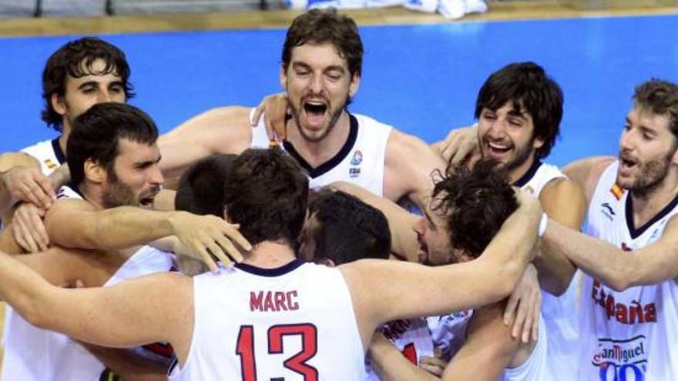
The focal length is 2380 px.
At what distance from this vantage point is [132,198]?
357 inches

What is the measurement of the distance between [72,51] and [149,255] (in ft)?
9.68

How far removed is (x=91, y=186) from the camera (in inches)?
354

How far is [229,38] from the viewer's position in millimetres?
25766

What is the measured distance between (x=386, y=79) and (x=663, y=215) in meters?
13.5

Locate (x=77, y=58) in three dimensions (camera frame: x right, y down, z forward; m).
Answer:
(-1.27, -0.64, 11.56)

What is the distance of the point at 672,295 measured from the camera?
10.4 m

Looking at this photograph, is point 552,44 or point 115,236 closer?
point 115,236

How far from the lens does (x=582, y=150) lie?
68.2 feet

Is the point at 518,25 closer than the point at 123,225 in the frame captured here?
No

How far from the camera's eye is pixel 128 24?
26187 millimetres

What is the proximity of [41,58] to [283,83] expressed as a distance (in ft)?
42.5

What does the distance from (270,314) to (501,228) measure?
1.19 metres

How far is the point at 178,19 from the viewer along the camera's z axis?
2684 centimetres

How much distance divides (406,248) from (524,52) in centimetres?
1563

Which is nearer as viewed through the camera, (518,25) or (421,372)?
(421,372)

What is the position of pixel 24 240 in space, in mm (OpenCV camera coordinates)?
(-1143, 182, 8633)

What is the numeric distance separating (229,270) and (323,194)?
783 mm

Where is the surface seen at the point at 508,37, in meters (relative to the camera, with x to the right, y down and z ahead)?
(1.83, -1.66, 25.72)

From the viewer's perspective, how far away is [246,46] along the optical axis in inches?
997

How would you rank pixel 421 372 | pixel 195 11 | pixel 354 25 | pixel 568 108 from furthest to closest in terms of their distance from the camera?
pixel 195 11 > pixel 568 108 > pixel 354 25 > pixel 421 372

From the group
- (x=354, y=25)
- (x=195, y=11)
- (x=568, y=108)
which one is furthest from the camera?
(x=195, y=11)

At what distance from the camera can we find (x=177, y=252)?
851 centimetres
